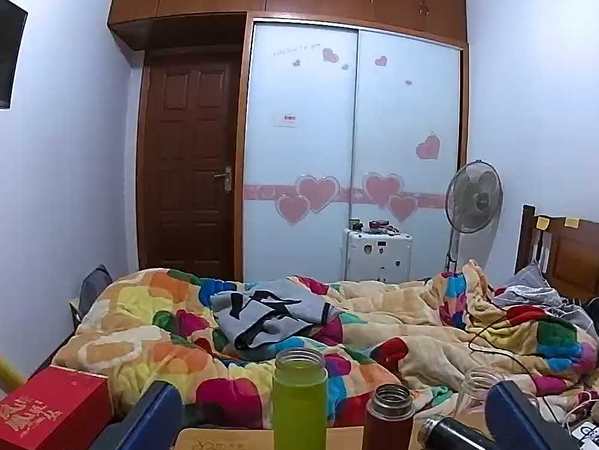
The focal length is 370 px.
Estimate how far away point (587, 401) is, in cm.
80.1
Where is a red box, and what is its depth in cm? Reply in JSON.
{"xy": [61, 410], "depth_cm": 45.7}
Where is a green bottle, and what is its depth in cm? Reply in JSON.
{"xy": [299, 394], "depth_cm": 36.8}
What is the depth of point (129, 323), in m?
0.921
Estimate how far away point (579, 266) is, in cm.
139.8
